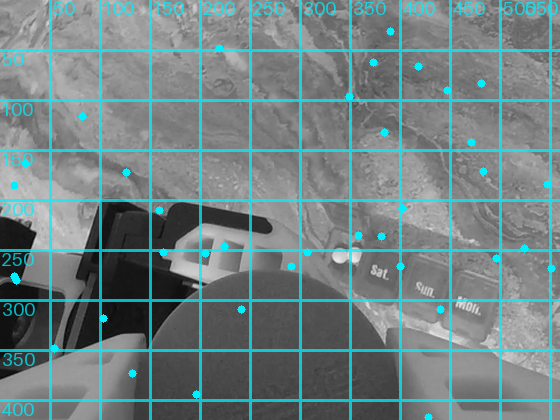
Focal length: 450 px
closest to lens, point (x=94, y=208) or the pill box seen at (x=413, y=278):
The pill box seen at (x=413, y=278)
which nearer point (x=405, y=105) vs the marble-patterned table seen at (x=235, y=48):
Point (x=405, y=105)
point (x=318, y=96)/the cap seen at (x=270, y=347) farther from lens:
Point (x=318, y=96)
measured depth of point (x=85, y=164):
18 in
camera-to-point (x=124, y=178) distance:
17 in
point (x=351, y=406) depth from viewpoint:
3 in
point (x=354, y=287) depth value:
12 in
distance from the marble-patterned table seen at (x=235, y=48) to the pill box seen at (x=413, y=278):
9 in
